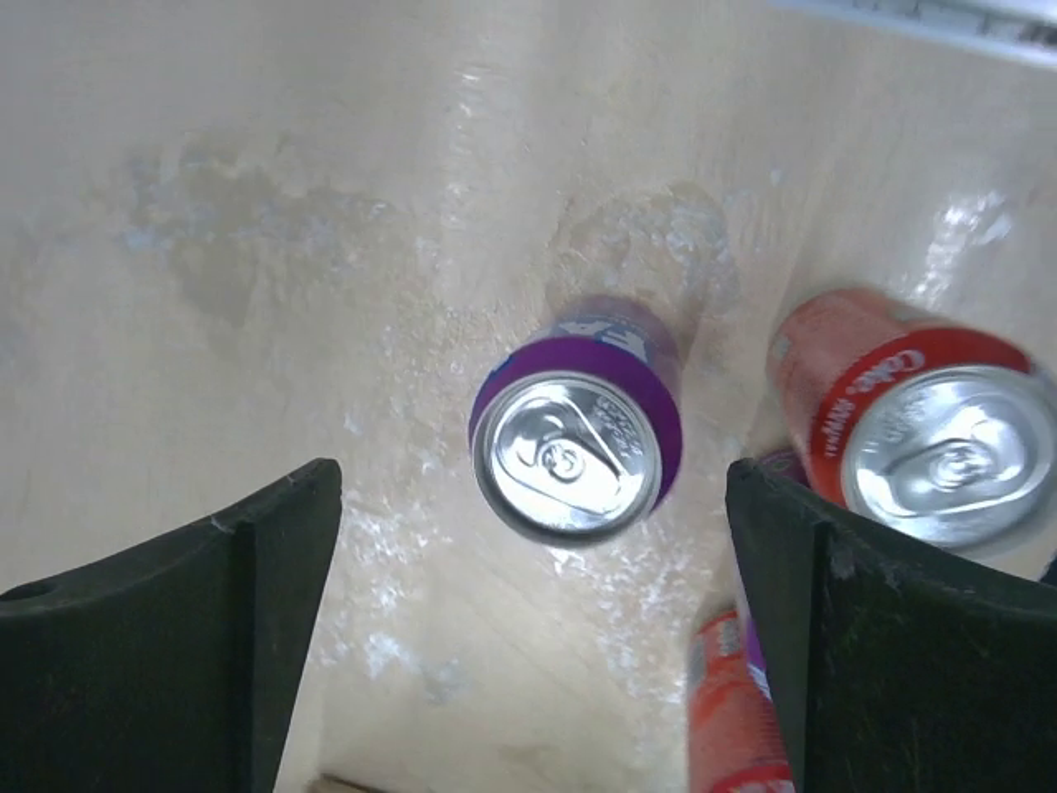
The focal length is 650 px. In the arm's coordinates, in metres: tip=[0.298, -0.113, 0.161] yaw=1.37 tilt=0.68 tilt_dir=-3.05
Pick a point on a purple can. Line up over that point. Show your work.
Purple can: pixel (575, 438)
Where the gripper would land: (563, 433)
Error right in the image ≈ 0.003 m
Error up in the image ≈ -0.001 m
Image right, in the arm's axes = (cos(yaw), sin(yaw)) = (cos(1.37), sin(1.37)) = (0.199, 0.980)
Image up, in the arm's axes = (-sin(yaw), cos(yaw)) = (-0.980, 0.199)
Move = error right * image right + error up * image up = 0.003 * (0.199, 0.980) + (-0.001) * (-0.980, 0.199) = (0.002, 0.003) m
Goal = tip + move = (0.298, -0.113) + (0.002, 0.003) = (0.300, -0.110) m
Distance to move = sqrt(0.002^2 + 0.003^2) = 0.004 m
Lined up before the move (within 0.02 m)? 0.004 < 0.02, so yes
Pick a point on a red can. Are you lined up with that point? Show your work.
Red can: pixel (925, 433)
Where the gripper would land: (563, 433)
Error right in the image ≈ 0.093 m
Error up in the image ≈ 0.006 m
Image right, in the arm's axes = (cos(yaw), sin(yaw)) = (cos(1.37), sin(1.37)) = (0.199, 0.980)
Image up, in the arm's axes = (-sin(yaw), cos(yaw)) = (-0.980, 0.199)
Move = error right * image right + error up * image up = 0.093 * (0.199, 0.980) + 0.006 * (-0.980, 0.199) = (0.013, 0.092) m
Goal = tip + move = (0.298, -0.113) + (0.013, 0.092) = (0.311, -0.021) m
Distance to move = sqrt(0.013^2 + 0.092^2) = 0.093 m
Lined up (within 0.02 m)? 0.093 >= 0.02, so no
